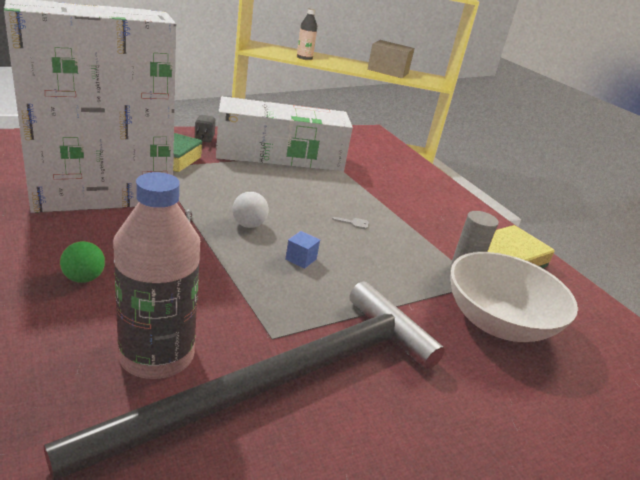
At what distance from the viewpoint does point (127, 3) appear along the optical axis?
9.328 ft

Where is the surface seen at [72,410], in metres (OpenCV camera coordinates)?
(-0.187, 0.129, 0.414)

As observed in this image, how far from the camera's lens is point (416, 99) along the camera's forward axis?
4.153m

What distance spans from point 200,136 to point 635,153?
3867 mm

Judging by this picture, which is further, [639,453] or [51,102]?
[51,102]

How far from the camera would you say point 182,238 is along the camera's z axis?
1.327ft

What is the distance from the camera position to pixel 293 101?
3.633 meters

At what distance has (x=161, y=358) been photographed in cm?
44.3

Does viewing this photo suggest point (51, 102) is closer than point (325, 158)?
Yes

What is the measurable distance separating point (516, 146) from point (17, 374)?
3561mm

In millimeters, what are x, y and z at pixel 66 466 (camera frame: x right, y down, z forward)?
(-164, 147, 354)

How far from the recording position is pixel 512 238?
0.713 meters

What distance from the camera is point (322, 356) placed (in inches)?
18.70

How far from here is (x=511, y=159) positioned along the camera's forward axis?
334.3 cm

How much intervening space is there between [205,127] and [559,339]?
1.957ft

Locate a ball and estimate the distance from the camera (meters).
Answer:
[250, 209], 0.650 meters

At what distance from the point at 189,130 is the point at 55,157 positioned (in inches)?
13.02

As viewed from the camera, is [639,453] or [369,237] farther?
[369,237]
